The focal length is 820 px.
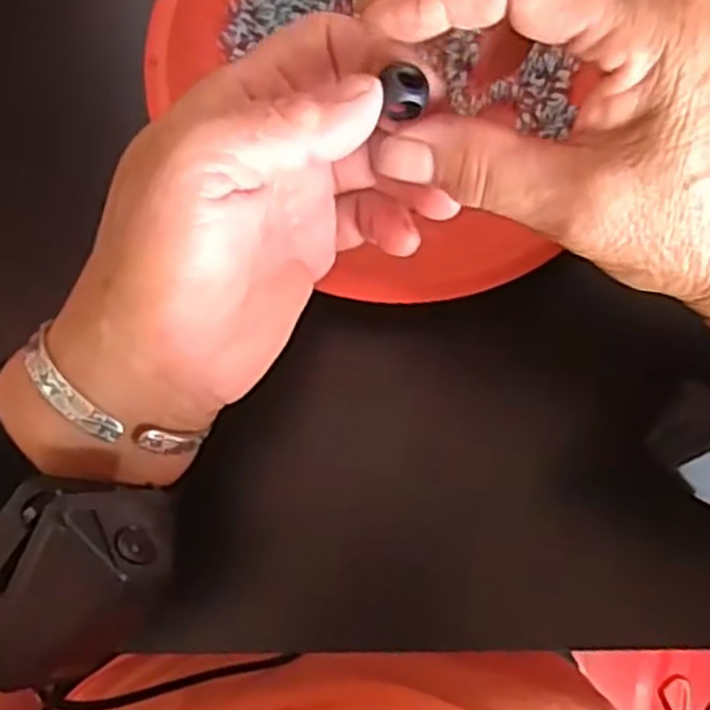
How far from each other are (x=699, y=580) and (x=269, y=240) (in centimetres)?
24.1

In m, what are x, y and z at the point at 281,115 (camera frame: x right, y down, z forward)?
(-0.019, -0.063, 0.218)

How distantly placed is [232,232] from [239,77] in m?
0.05

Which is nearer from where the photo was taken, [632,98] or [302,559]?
[632,98]

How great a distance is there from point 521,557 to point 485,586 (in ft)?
0.07

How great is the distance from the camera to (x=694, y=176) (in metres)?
0.21

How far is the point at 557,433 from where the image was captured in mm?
393

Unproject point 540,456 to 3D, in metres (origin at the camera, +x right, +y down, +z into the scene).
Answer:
(0.090, 0.049, 0.396)

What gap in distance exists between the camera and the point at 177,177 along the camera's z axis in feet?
0.68

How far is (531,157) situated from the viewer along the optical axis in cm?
22.2

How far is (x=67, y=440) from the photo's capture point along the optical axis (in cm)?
23.0

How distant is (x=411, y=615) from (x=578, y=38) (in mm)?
286

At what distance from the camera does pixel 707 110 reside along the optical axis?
0.681 ft

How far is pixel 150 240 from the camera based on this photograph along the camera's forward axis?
8.34 inches

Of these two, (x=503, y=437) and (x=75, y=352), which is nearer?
(x=75, y=352)

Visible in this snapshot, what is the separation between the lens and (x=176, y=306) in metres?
0.22

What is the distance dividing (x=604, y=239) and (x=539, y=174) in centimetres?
2.5

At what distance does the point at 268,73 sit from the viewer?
23.7 centimetres

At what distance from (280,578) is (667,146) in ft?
0.90

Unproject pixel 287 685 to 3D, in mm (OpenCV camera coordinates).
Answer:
(-28, 136, 333)
